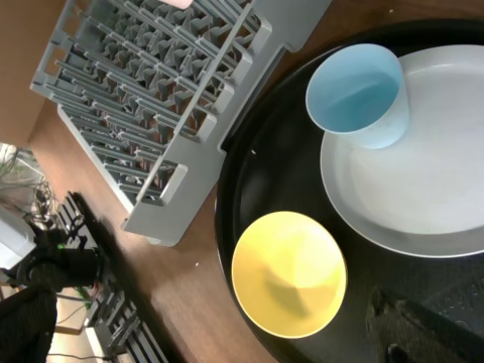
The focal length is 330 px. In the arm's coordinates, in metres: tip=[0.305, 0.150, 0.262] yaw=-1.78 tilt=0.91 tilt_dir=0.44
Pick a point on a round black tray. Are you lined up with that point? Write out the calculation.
Round black tray: at (478, 287)
Going straight down, the gripper lands at: (389, 276)
Error right in the image: about 0.064 m
Error up in the image: about -0.007 m
Image right, in the arm's axes = (cos(yaw), sin(yaw)) = (cos(-1.78), sin(-1.78)) = (-0.208, -0.978)
Image up, in the arm's axes = (-sin(yaw), cos(yaw)) = (0.978, -0.208)
Move = error right * image right + error up * image up = 0.064 * (-0.208, -0.978) + (-0.007) * (0.978, -0.208) = (-0.020, -0.061) m
Target = tip + move = (0.305, 0.150) + (-0.020, -0.061) = (0.285, 0.089) m
Distance to move = sqrt((-0.020)^2 + (-0.061)^2) = 0.064 m
Lined up (within 0.02 m)? 0.064 >= 0.02, so no
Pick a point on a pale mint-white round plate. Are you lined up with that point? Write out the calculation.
Pale mint-white round plate: at (433, 195)
Going straight down, the gripper lands at: (389, 276)
Error right in the image: about 0.044 m
Error up in the image: about 0.072 m
Image right, in the arm's axes = (cos(yaw), sin(yaw)) = (cos(-1.78), sin(-1.78)) = (-0.208, -0.978)
Image up, in the arm's axes = (-sin(yaw), cos(yaw)) = (0.978, -0.208)
Move = error right * image right + error up * image up = 0.044 * (-0.208, -0.978) + 0.072 * (0.978, -0.208) = (0.061, -0.058) m
Target = tip + move = (0.305, 0.150) + (0.061, -0.058) = (0.366, 0.092) m
Distance to move = sqrt(0.061^2 + (-0.058)^2) = 0.084 m
Lined up (within 0.02 m)? 0.084 >= 0.02, so no
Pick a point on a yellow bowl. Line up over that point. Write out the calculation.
Yellow bowl: at (287, 270)
Going straight down, the gripper lands at: (389, 276)
Error right in the image: about -0.101 m
Error up in the image: about 0.004 m
Image right, in the arm's axes = (cos(yaw), sin(yaw)) = (cos(-1.78), sin(-1.78)) = (-0.208, -0.978)
Image up, in the arm's axes = (-sin(yaw), cos(yaw)) = (0.978, -0.208)
Move = error right * image right + error up * image up = -0.101 * (-0.208, -0.978) + 0.004 * (0.978, -0.208) = (0.025, 0.098) m
Target = tip + move = (0.305, 0.150) + (0.025, 0.098) = (0.330, 0.248) m
Distance to move = sqrt(0.025^2 + 0.098^2) = 0.101 m
Lined up already (within 0.02 m)? 0.101 >= 0.02, so no
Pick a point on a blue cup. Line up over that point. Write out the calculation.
Blue cup: at (357, 95)
Going straight down, the gripper lands at: (389, 276)
Error right in the image: about -0.001 m
Error up in the image: about 0.170 m
Image right, in the arm's axes = (cos(yaw), sin(yaw)) = (cos(-1.78), sin(-1.78)) = (-0.208, -0.978)
Image up, in the arm's axes = (-sin(yaw), cos(yaw)) = (0.978, -0.208)
Move = error right * image right + error up * image up = -0.001 * (-0.208, -0.978) + 0.170 * (0.978, -0.208) = (0.166, -0.034) m
Target = tip + move = (0.305, 0.150) + (0.166, -0.034) = (0.471, 0.116) m
Distance to move = sqrt(0.166^2 + (-0.034)^2) = 0.169 m
Lined up already (within 0.02 m)? 0.169 >= 0.02, so no
